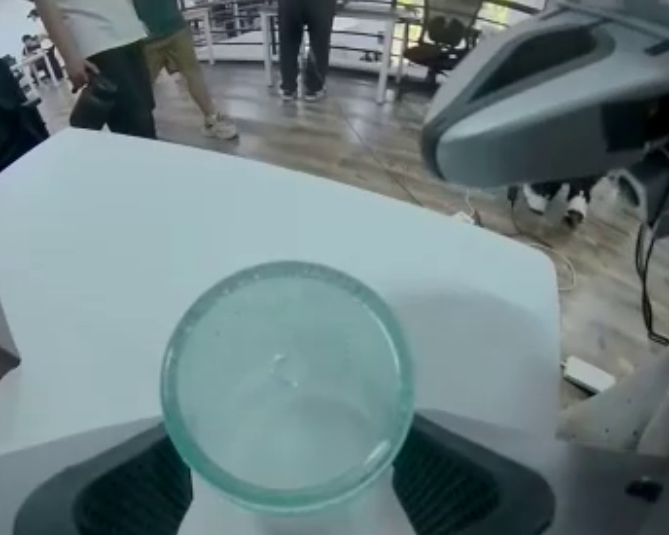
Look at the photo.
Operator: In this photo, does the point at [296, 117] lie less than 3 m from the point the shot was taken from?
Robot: Yep
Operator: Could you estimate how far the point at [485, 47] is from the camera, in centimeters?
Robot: 10.6 cm
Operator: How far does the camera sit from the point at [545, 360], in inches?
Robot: 7.4 in
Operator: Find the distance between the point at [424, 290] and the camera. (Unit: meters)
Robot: 0.219 m
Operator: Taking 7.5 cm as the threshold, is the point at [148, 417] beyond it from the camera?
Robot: Yep
